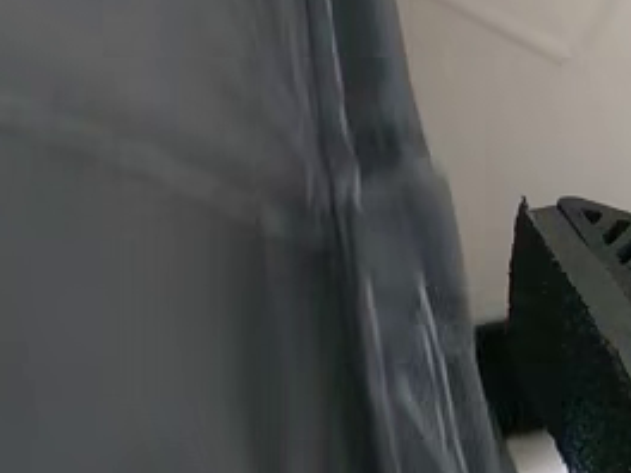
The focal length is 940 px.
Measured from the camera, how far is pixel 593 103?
172mm

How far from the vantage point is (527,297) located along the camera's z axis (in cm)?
11.5

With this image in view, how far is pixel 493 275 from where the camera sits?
178 millimetres

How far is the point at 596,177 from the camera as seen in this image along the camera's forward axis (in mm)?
172

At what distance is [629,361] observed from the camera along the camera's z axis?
8.6cm

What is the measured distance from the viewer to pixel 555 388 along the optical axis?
10.5 cm

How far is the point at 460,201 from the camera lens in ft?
0.60

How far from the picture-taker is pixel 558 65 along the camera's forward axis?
17.7 centimetres

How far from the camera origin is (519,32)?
0.18 metres
